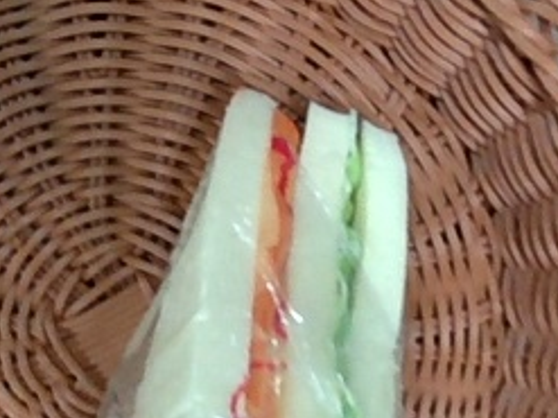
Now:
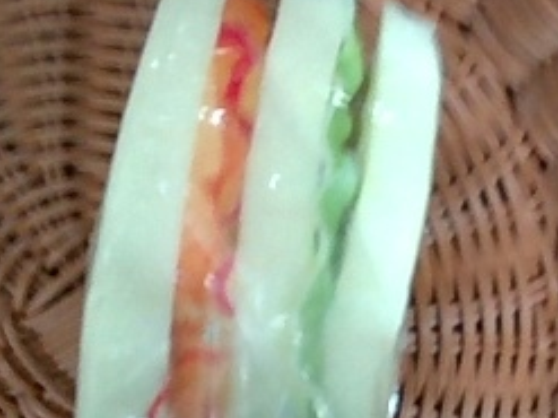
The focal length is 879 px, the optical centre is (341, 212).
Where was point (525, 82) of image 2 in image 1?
[480, 145]
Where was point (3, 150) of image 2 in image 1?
[54, 180]
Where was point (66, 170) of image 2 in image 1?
[107, 199]
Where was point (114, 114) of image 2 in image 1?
[152, 157]
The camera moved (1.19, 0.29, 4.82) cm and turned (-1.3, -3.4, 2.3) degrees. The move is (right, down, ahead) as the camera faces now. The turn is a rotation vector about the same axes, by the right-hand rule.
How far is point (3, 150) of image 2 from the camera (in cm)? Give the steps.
Match in image 1: (54, 180)
Lens distortion: small
With the camera's turn undone = (54, 180) rotated by (1.3, 3.4, -2.3) degrees = (109, 171)
Disparity in x = 109 - 3 = 106 px
Pixels from centre = 109 - 341 = -232 px
Depth = (focal length * move right - pixels from centre * move ahead) / disparity = (879 * 1.19 - (-232) * 4.82) / 106 = (1046.01 - (-1118.24)) / 106 = 2164.25 / 106 = 20.4 cm
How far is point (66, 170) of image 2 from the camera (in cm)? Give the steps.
Match in image 1: (107, 199)
Lens distortion: small
With the camera's turn undone = (107, 199) rotated by (1.3, 3.4, -2.3) degrees = (161, 188)
Disparity in x = 161 - 66 = 95 px
Pixels from centre = 161 - 341 = -180 px
Depth = (focal length * move right - pixels from centre * move ahead) / disparity = (879 * 1.19 - (-180) * 4.82) / 95 = (1046.01 - (-867.6)) / 95 = 1913.61 / 95 = 20.1 cm
